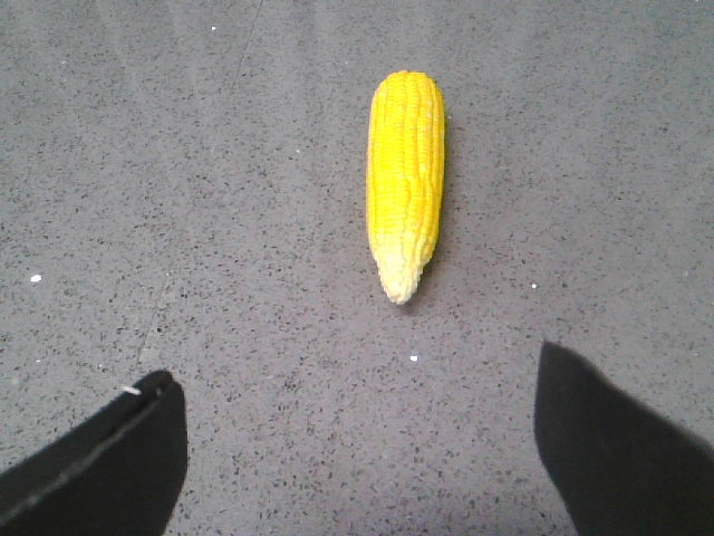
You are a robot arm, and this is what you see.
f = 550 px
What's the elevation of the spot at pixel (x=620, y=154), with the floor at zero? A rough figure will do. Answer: ~0 cm
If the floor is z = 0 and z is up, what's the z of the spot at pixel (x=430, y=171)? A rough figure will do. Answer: ~4 cm
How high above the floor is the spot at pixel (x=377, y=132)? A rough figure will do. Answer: ~4 cm
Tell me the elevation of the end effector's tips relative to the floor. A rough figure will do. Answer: ~16 cm
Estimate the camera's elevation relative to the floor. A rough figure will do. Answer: ~27 cm
